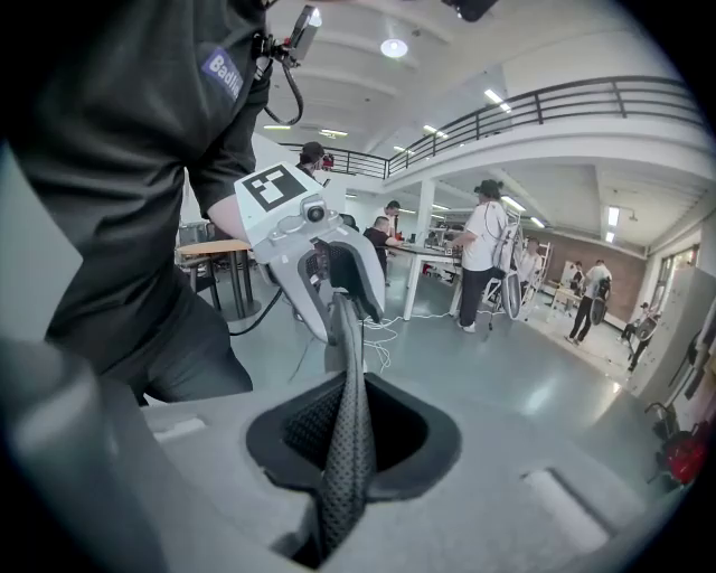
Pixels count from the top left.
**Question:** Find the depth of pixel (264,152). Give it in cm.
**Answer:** 273.9 cm

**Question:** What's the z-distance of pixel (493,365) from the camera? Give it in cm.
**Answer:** 113.1 cm

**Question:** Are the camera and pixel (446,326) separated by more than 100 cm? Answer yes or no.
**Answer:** Yes

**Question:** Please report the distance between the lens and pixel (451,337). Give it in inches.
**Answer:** 59.6 in

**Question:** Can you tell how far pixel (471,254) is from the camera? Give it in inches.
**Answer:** 55.1 in

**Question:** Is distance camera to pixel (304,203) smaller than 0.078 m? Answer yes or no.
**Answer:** No

